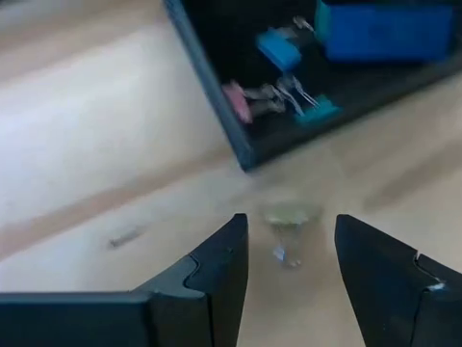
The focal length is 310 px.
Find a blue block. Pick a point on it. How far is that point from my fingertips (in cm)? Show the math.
Where the fingertips would meet: pixel (298, 230), depth ≈ 11.0 cm
Blue block: pixel (382, 28), depth ≈ 12.5 cm
Forward = object depth − fingertip depth = 12.5 − 11.0 = 1.5 cm
Right of the fingertips ≈ 3.5 cm
Down from the fingertips ≈ -7.9 cm
Straight-line distance = √(forward² + right² + down²) = √(1.5² + 3.5² + (-7.9)²) = 8.8 cm
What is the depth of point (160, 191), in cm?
11.8
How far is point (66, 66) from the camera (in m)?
0.123
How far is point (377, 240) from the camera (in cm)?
8.3
